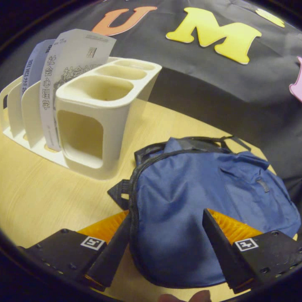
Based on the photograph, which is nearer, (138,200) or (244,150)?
(138,200)

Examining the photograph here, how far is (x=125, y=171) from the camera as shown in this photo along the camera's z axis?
0.260m

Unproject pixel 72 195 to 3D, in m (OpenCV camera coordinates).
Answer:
(-0.135, 0.078, 0.192)

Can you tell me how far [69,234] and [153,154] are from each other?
0.719 ft

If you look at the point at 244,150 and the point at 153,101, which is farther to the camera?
the point at 153,101

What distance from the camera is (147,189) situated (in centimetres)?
18.5

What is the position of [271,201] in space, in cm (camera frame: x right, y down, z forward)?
(26.2, 12.1, 19.7)

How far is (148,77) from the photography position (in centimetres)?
20.2

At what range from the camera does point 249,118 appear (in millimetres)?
501

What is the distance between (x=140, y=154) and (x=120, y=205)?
0.112 metres

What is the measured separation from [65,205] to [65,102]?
172mm

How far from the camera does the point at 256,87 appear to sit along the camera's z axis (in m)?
0.395

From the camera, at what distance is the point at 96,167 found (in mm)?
205

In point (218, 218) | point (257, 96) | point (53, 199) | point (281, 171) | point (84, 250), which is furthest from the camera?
point (281, 171)

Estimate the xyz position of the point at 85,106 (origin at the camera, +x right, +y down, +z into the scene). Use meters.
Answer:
(-0.062, -0.048, 0.115)

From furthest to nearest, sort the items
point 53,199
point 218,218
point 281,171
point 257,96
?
point 281,171, point 257,96, point 53,199, point 218,218

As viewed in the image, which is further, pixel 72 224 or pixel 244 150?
pixel 244 150

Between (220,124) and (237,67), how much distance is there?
0.325m

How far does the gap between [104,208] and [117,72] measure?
0.293 metres

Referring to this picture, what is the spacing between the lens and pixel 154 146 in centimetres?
27.7

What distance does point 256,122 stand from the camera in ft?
1.622

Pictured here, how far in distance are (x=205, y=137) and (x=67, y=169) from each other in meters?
0.380

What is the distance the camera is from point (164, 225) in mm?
145
